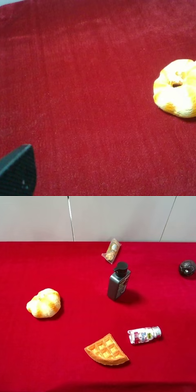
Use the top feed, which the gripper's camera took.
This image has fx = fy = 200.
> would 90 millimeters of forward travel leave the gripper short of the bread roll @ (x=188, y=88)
yes
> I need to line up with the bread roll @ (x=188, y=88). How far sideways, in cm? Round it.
right by 10 centimeters
